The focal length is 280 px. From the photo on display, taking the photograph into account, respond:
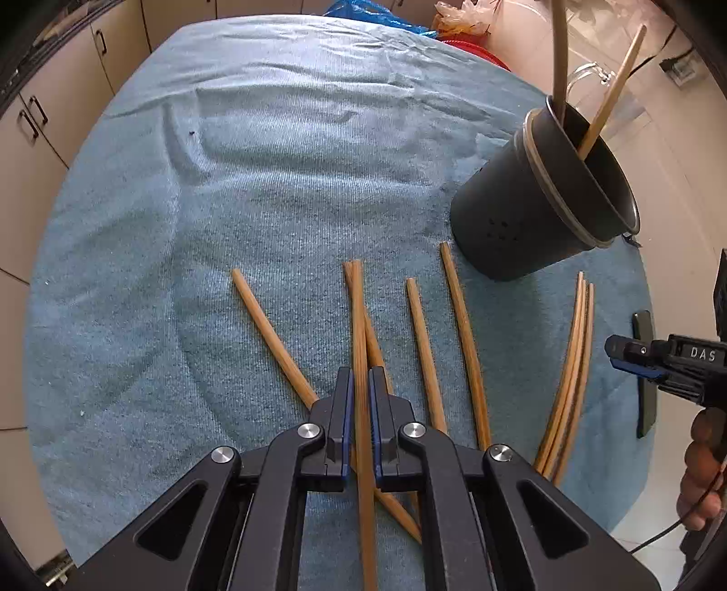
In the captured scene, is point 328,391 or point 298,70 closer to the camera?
point 328,391

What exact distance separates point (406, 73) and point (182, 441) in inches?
13.73

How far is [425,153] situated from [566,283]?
6.27 inches

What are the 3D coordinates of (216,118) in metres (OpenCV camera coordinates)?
(-0.106, -0.134, 0.151)

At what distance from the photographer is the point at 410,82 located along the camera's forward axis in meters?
0.208

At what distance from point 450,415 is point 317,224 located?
130mm

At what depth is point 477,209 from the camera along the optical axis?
14.2cm

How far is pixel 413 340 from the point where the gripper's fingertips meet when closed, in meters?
0.035

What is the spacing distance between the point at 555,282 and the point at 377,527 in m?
0.216

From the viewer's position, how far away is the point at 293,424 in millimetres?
122

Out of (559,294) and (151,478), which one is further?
(559,294)

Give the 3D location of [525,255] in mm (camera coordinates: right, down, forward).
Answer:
(91, -27, 134)

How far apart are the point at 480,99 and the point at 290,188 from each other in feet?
0.832

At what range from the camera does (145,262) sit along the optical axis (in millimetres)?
120

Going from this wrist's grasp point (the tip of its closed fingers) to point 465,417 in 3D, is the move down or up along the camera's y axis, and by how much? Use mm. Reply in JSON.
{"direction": "down", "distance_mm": 31}

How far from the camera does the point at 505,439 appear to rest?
0.147 meters

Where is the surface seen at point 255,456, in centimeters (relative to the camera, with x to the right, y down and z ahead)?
(-3.2, 4.6, 7.1)

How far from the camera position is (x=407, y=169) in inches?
6.91

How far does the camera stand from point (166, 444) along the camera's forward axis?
10.2cm

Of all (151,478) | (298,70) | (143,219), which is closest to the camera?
(151,478)

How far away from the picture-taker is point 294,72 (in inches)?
7.05

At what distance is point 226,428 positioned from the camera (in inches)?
4.48

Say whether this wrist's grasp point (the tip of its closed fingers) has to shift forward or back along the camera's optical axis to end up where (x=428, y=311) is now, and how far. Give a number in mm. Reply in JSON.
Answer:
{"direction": "forward", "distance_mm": 23}

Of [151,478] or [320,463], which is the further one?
[151,478]

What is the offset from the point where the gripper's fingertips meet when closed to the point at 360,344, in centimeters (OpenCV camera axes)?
(-0.1, -1.5, 0.3)

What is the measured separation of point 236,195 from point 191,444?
137 mm

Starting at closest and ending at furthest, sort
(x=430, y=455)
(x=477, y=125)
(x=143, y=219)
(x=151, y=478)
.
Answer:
(x=430, y=455) → (x=151, y=478) → (x=143, y=219) → (x=477, y=125)
